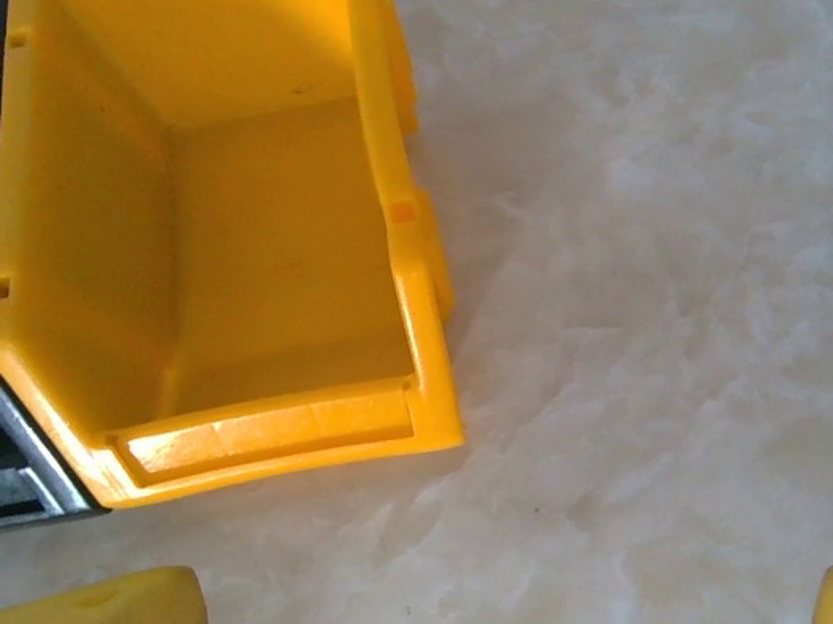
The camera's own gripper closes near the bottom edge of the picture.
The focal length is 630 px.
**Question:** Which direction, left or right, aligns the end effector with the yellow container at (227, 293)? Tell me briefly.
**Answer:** My answer: left.

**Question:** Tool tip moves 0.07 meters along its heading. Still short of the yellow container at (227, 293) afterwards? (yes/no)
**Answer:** yes

